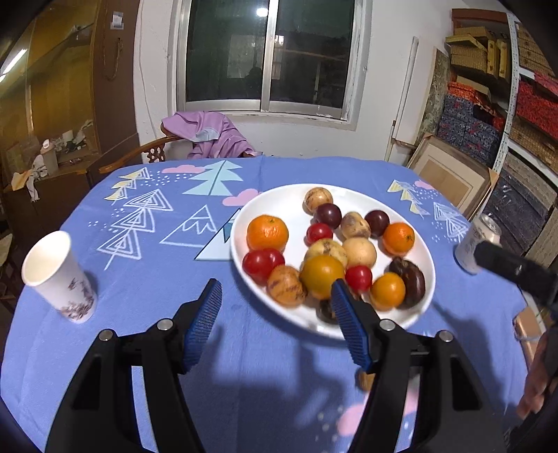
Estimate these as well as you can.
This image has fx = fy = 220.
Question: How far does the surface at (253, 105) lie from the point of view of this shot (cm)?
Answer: 117.9

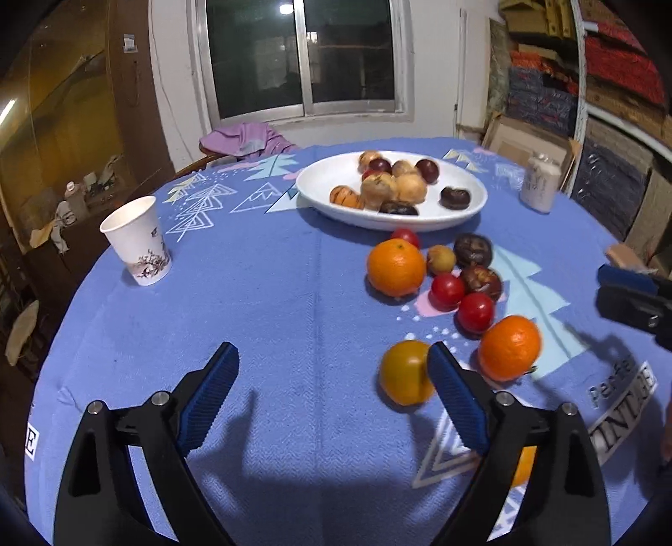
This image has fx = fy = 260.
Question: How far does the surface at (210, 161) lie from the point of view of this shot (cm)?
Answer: 98.2

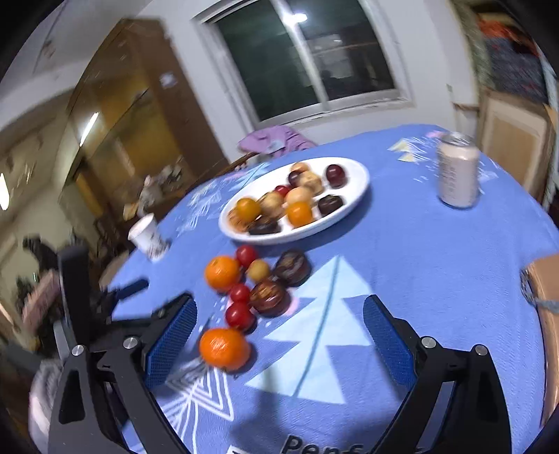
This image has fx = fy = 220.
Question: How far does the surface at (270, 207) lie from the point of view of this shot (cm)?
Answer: 32.4

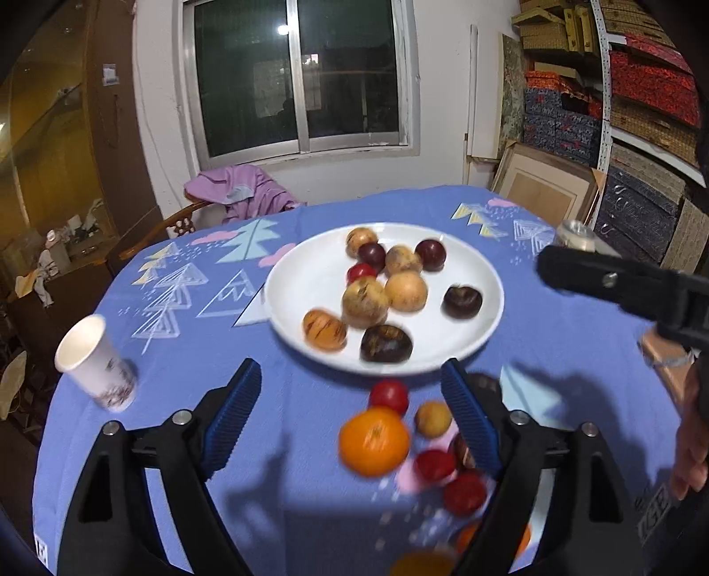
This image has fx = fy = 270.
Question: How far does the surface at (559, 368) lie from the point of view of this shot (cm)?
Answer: 20.7

